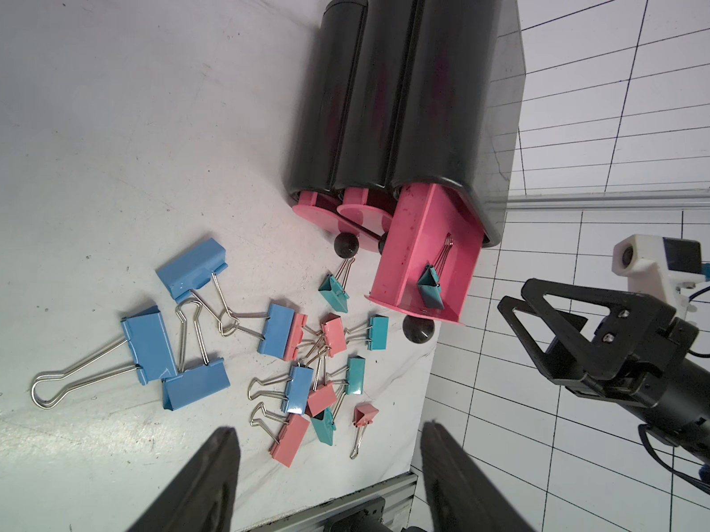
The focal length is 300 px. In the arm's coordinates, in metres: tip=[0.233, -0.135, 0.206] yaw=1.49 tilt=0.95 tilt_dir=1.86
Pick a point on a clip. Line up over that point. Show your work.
Clip: at (145, 335)
Where the gripper would land: (104, 315)
Gap right in the image ≈ 0.019 m
Gap up in the image ≈ -0.017 m
Image right, in the arm's axes = (cos(yaw), sin(yaw)) = (cos(1.49), sin(1.49)) = (0.081, 0.997)
Image up, in the arm's axes = (-sin(yaw), cos(yaw)) = (-0.997, 0.081)
Move = gap right * image right + gap up * image up = 0.019 * (0.081, 0.997) + (-0.017) * (-0.997, 0.081) = (0.018, 0.018) m
Goal = tip + move = (0.233, -0.135) + (0.018, 0.018) = (0.251, -0.117) m
Length of the move = sqrt(0.018^2 + 0.018^2) = 0.025 m
Lined up already (within 0.02 m)? 0.025 >= 0.02, so no
